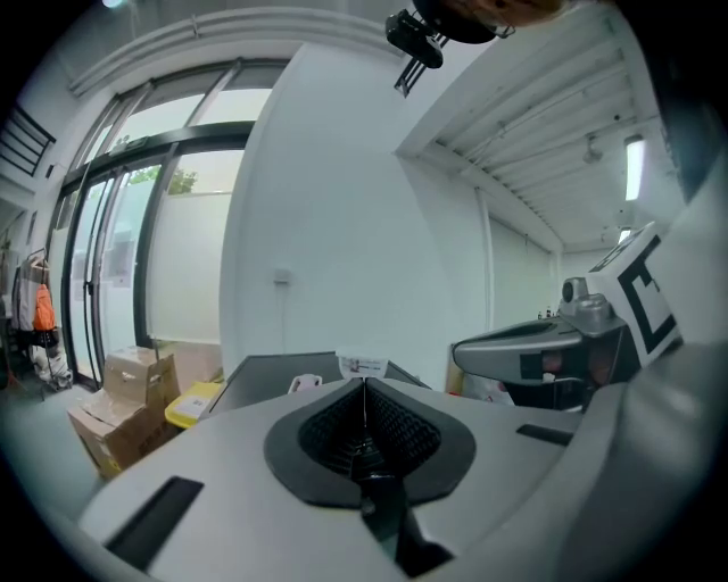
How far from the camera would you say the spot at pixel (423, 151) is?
About 1.32 meters.
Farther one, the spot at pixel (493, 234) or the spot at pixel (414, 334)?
The spot at pixel (493, 234).
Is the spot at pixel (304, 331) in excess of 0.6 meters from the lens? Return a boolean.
True
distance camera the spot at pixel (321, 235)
About 1.08 meters.
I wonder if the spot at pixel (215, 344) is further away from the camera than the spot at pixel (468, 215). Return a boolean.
False
